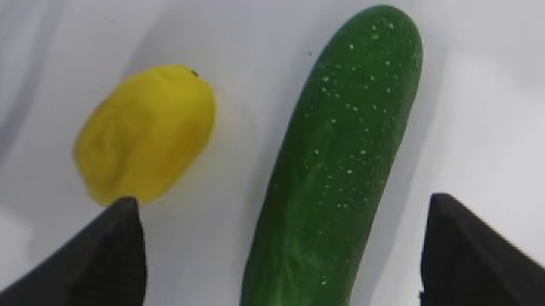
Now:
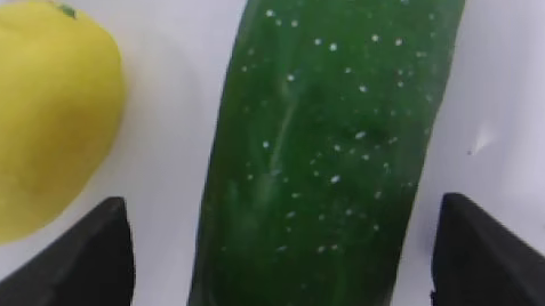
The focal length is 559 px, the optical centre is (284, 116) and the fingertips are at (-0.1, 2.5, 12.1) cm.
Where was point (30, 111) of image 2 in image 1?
[174, 126]
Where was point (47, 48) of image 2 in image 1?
[187, 92]
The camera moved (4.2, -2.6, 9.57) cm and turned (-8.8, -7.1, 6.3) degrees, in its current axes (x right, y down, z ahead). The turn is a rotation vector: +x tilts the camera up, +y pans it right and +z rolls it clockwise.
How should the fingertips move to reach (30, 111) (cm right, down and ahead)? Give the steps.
Same point in image 1: (174, 126)
Lens distortion: small
With the camera's turn undone = (174, 126) rotated by (8.8, 7.1, -6.3) degrees = (241, 48)
Parallax in x = 241 - 30 = 211 px
Pixels from centre = 241 - 284 = -43 px
Depth = (focal length · move right - pixels from centre · move ahead) / parallax = (559 · 4.2 - (-43) · 9.57) / 211 = (2347.8 - (-411.51)) / 211 = 2759.31 / 211 = 13.1 cm
Right of the camera = (x - centre x) · depth / focal length = (30 - 284) · 13.1 / 559 = -6.0 cm
Down from the camera = (y - centre y) · depth / focal length = (111 - 116) · 13.1 / 559 = -0.1 cm
Offset = (right, down, depth) - fingertips = (-6.0, -0.1, 13.1) - (-0.1, 2.5, 12.1) = (-5.9, -2.6, 1.0) cm
Between the fingers? no
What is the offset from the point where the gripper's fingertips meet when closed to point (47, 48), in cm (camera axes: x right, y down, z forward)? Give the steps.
Same point in image 1: (187, 92)
Lens distortion: small
With the camera's turn undone = (187, 92) rotated by (8.8, 7.1, -6.3) degrees = (249, 13)
Parallax in x = 249 - 47 = 202 px
Pixels from centre = 249 - 284 = -35 px
Depth = (focal length · move right - pixels from centre · move ahead) / parallax = (559 · 4.2 - (-35) · 9.57) / 202 = (2347.8 - (-334.95)) / 202 = 2682.75 / 202 = 13.3 cm
Right of the camera = (x - centre x) · depth / focal length = (47 - 284) · 13.3 / 559 = -5.6 cm
Down from the camera = (y - centre y) · depth / focal length = (48 - 116) · 13.3 / 559 = -1.6 cm
Offset = (right, down, depth) - fingertips = (-5.6, -1.6, 13.3) - (-0.1, 2.5, 12.1) = (-5.5, -4.1, 1.2) cm
Between the fingers? no
